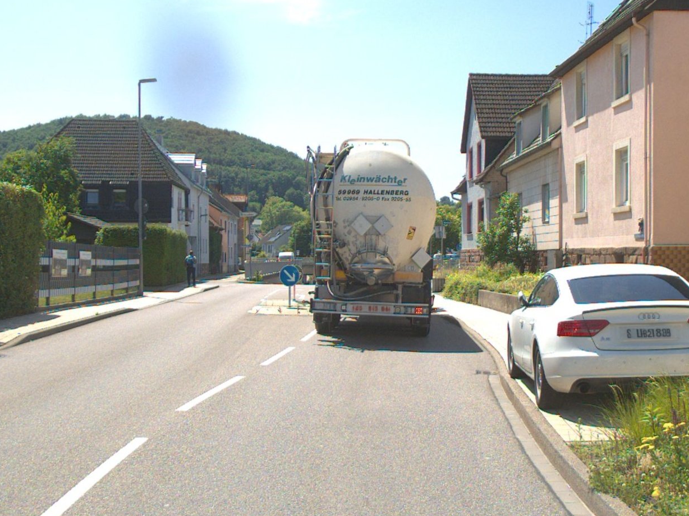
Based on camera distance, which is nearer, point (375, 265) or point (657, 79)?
point (375, 265)

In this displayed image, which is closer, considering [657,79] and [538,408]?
[538,408]

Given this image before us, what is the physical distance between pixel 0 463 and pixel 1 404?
289 centimetres

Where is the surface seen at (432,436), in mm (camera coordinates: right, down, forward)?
(797, 1540, 8150)

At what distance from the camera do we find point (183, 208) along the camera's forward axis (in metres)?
69.1

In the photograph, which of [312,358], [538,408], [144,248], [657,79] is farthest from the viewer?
[144,248]

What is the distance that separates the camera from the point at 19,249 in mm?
20411

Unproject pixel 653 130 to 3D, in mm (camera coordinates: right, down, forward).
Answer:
(7765, -3070, 22697)

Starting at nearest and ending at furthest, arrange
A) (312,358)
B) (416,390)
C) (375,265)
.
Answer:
(416,390), (312,358), (375,265)

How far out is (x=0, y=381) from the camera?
1118cm

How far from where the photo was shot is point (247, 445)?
24.8ft

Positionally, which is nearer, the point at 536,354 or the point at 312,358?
the point at 536,354

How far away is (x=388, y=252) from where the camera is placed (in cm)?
1719

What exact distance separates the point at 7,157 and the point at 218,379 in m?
44.3

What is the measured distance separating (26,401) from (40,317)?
11.8 m

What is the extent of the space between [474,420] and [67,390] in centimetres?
471

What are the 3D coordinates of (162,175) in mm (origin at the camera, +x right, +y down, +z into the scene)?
(-12976, -5660, 65005)

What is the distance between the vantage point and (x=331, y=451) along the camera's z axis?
289 inches

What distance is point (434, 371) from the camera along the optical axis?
13404 mm

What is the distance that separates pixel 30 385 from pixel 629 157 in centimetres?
1816

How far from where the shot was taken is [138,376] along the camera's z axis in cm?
1196

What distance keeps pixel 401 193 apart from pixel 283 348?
359 centimetres

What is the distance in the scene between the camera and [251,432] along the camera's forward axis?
8225mm
